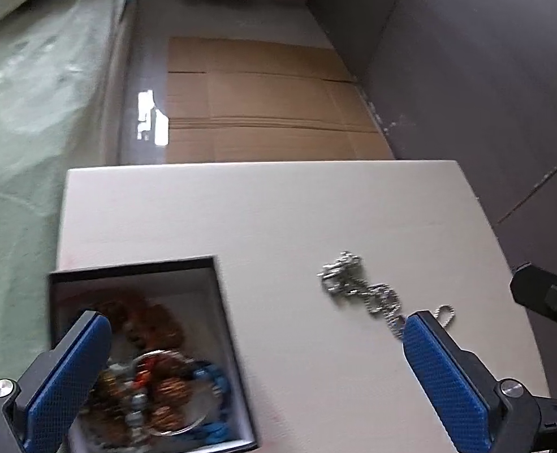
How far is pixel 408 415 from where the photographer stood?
0.234 meters

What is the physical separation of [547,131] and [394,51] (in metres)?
0.601

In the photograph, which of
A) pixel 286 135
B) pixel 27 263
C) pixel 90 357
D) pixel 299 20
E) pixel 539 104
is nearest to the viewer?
pixel 90 357

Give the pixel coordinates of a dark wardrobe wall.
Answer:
(535,16)

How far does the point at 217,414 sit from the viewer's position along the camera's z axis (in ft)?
0.623

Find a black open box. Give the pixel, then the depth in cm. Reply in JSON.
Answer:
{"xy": [235, 361], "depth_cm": 17.5}

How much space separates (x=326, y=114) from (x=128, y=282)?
3.277ft

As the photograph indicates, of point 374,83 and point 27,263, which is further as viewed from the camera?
point 374,83

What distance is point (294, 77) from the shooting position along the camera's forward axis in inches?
45.09

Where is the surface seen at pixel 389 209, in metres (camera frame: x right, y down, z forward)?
(0.111, -0.016, 0.335)

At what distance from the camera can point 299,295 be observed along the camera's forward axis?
0.267 metres

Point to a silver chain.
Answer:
[359, 287]

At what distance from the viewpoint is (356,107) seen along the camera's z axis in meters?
1.136

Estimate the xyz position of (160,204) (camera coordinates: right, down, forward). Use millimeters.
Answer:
(-97, -18, 276)

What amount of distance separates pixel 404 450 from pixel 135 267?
238 mm

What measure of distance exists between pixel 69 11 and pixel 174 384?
21.96 inches

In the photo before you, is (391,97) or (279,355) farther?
(391,97)

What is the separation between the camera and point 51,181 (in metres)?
0.265

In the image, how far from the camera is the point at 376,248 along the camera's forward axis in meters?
0.307

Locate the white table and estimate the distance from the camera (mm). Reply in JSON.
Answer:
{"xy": [281, 214], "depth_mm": 301}

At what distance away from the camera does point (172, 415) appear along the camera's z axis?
0.559ft
